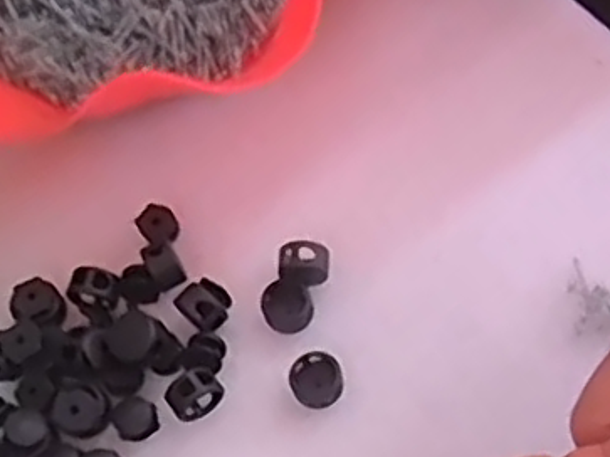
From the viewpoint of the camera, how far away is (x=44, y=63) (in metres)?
0.362

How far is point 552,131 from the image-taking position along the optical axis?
341 millimetres

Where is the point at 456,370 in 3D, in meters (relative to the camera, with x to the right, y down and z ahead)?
(0.050, 0.047, 0.309)

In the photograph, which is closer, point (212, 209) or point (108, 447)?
point (108, 447)

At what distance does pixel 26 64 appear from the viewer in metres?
0.362

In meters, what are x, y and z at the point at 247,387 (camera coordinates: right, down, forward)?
(-0.019, 0.053, 0.317)

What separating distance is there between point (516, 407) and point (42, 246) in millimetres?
173

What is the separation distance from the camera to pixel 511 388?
304 mm

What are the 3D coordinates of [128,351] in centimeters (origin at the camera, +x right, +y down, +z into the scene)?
(-5.6, 4.0, 31.0)

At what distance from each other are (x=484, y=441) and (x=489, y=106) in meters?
0.125

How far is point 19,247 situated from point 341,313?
116 millimetres

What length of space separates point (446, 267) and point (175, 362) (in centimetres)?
9.6

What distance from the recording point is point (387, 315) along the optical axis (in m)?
0.321

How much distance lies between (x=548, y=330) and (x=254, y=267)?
0.338 feet

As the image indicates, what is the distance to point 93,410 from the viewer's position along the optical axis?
31.1cm

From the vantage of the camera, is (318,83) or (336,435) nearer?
(336,435)

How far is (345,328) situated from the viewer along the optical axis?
1.053 ft

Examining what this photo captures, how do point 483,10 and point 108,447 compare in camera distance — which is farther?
point 483,10

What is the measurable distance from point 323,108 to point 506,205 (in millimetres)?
77

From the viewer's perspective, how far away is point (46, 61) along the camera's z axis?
362 millimetres

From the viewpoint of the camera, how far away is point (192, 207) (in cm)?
34.9
